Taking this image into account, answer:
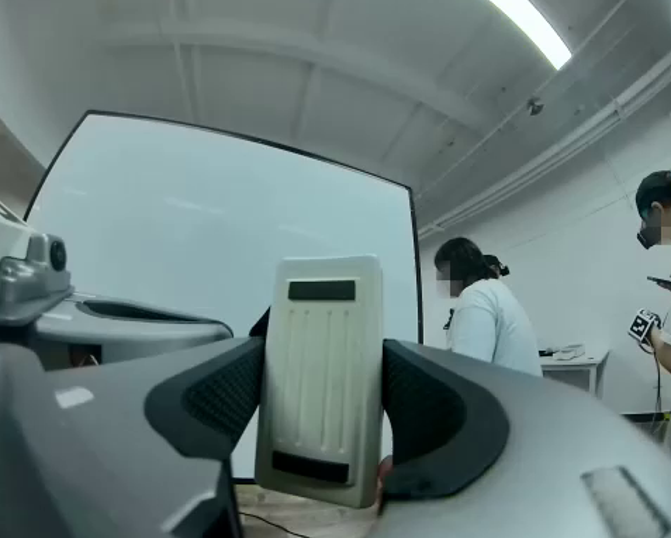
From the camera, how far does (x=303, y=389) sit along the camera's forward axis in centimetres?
8.1

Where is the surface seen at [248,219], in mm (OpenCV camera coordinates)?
(-227, -126, 513)

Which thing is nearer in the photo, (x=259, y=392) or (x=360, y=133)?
(x=259, y=392)

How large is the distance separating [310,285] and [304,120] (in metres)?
2.485

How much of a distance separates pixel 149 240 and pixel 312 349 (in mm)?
537

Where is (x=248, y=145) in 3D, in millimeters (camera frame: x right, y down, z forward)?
(-266, -370, 546)

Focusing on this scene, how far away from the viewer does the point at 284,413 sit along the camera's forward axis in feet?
0.262

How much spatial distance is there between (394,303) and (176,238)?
0.617m

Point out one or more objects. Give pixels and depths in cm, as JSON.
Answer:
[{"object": "cream eraser", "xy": [321, 372], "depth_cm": 8.3}]

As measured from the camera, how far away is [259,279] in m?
0.500

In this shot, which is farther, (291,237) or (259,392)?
(291,237)

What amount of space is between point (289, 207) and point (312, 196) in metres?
0.086

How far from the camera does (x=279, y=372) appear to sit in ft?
0.281

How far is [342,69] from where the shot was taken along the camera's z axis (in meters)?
1.426

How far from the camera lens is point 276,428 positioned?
78 mm

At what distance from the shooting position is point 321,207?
0.608m

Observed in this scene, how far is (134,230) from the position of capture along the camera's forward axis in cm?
38.2

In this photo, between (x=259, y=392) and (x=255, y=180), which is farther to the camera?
(x=255, y=180)
